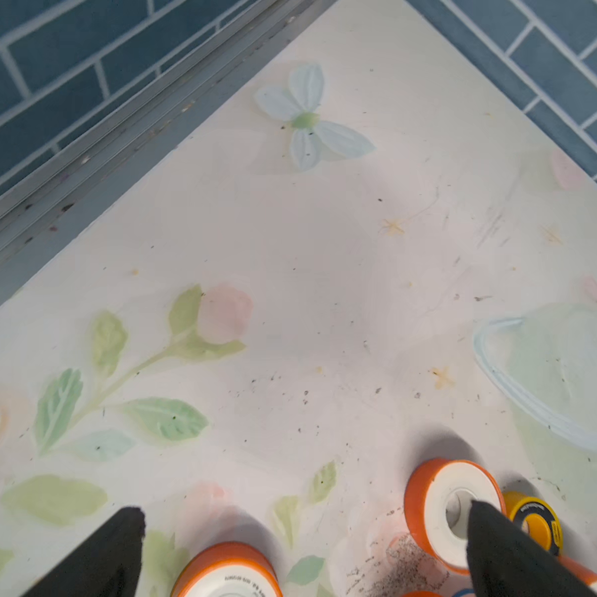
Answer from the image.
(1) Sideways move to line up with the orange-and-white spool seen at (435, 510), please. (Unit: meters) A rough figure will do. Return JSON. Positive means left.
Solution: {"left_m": -0.10}
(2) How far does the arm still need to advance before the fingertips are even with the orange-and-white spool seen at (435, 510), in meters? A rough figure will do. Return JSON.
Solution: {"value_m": 0.09}
